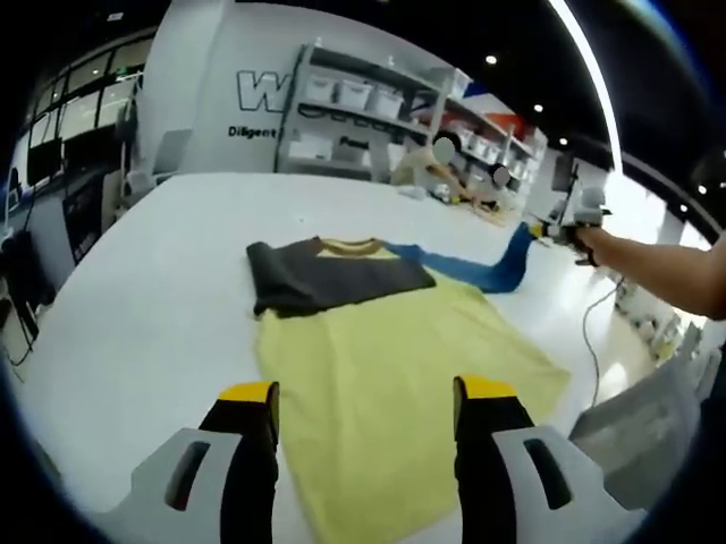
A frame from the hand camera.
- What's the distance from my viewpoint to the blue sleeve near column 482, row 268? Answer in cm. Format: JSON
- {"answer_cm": 52.1}
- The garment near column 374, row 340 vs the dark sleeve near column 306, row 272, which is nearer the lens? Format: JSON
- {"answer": "garment"}
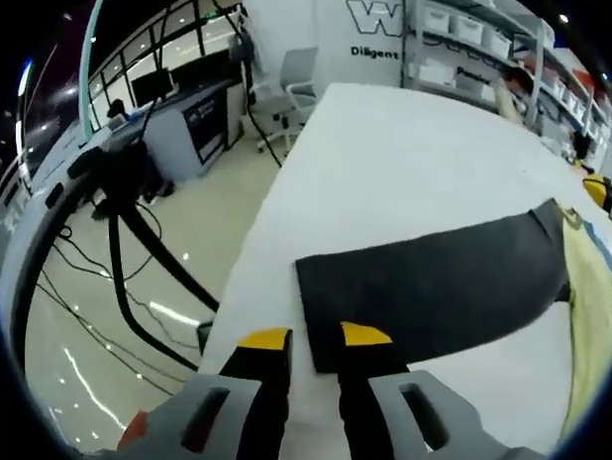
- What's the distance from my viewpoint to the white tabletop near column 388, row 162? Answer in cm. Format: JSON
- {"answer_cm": 25.2}
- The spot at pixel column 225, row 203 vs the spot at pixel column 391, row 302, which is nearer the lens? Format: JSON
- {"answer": "spot at pixel column 391, row 302"}
